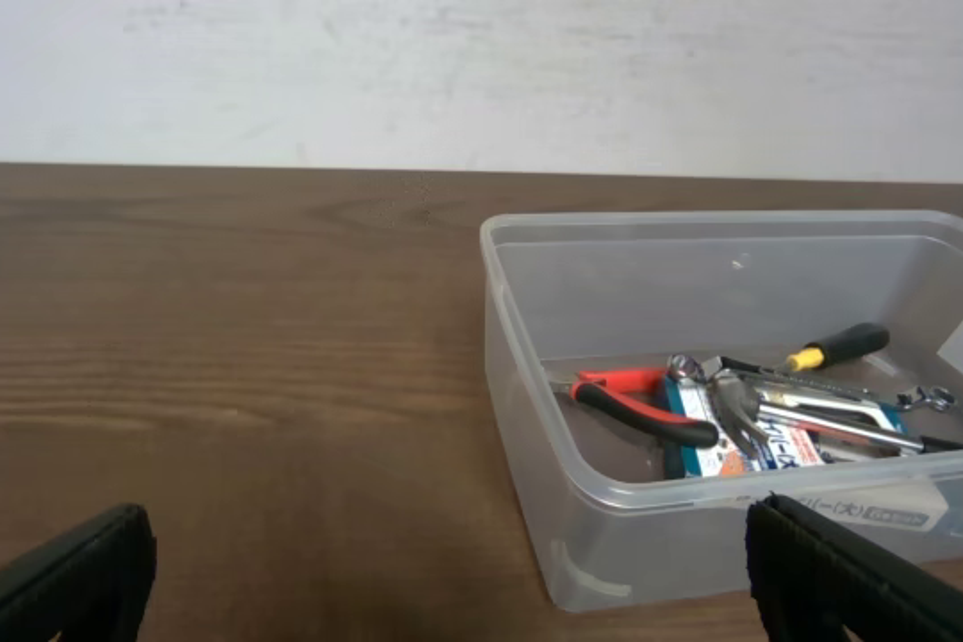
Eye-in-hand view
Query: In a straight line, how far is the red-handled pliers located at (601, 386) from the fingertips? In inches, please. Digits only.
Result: 10.4
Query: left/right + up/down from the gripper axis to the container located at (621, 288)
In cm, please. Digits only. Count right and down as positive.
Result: [9.2, 6.5]
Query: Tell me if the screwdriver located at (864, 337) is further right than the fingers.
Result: Yes
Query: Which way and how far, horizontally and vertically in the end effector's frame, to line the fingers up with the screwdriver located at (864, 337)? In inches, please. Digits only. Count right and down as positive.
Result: [10.4, 4.2]
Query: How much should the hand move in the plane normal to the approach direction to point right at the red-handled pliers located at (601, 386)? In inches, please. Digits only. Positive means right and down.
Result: [3.1, 4.6]
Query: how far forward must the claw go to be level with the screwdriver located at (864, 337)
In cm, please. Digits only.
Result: 27.1
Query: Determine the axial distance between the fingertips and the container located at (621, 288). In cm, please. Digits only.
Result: 25.6
